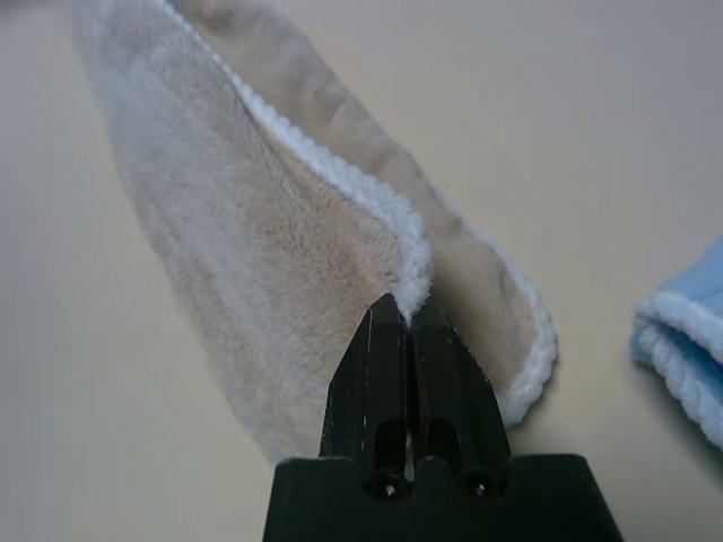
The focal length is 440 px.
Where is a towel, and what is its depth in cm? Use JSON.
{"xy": [285, 213], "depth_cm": 17.7}
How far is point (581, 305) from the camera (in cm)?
18.0
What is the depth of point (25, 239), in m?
0.232
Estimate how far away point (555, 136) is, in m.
0.228
